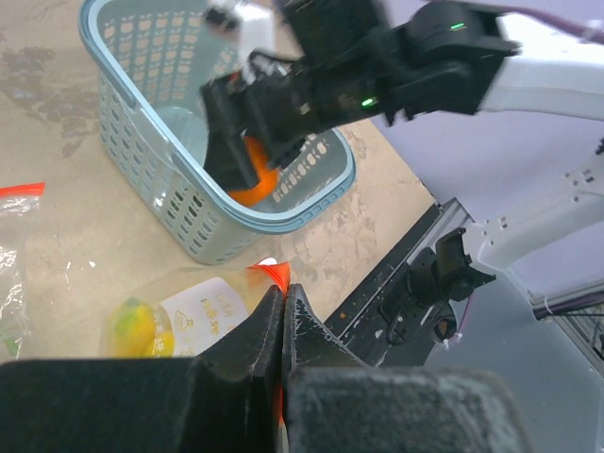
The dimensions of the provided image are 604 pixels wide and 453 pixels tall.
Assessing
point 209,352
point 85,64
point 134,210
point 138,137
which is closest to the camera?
point 209,352

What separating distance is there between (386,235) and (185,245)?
0.367 meters

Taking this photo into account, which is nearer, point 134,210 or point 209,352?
point 209,352

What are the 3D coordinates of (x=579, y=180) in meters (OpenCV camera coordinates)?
(0.301, -0.054, 0.400)

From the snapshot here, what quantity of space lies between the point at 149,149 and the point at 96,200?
12.2cm

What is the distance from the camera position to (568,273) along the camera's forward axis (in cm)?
74.3

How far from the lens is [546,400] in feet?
2.215

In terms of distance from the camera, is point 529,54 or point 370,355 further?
point 370,355

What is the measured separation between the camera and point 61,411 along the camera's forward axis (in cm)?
3.0

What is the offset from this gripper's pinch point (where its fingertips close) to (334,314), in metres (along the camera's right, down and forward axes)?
(0.048, 0.098, 0.384)

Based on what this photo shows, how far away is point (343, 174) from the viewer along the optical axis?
1.320 ft

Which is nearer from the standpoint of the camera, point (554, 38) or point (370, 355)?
point (554, 38)

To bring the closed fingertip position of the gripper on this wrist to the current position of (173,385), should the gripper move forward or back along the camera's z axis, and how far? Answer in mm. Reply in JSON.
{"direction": "back", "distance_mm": 117}

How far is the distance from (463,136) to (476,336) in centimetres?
39.4

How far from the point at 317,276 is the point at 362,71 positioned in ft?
1.073

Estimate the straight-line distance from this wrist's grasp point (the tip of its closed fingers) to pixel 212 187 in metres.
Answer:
0.192

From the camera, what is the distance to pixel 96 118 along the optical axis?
1.560ft

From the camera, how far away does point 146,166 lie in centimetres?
38.8

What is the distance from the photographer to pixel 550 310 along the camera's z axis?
2.520 feet

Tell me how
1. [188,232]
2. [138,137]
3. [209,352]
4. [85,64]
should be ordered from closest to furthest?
1. [209,352]
2. [138,137]
3. [188,232]
4. [85,64]

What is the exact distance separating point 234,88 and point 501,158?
60.5 cm

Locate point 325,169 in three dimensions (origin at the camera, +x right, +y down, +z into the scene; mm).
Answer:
(23, -74, 452)

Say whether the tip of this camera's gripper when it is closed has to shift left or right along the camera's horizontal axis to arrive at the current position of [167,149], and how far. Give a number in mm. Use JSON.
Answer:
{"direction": "left", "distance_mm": 115}

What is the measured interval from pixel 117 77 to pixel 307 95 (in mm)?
168

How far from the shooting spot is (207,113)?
32.2 centimetres

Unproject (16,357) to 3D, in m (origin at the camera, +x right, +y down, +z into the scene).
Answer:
(-0.261, 0.115, 0.326)

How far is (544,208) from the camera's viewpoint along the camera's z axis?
0.432 meters
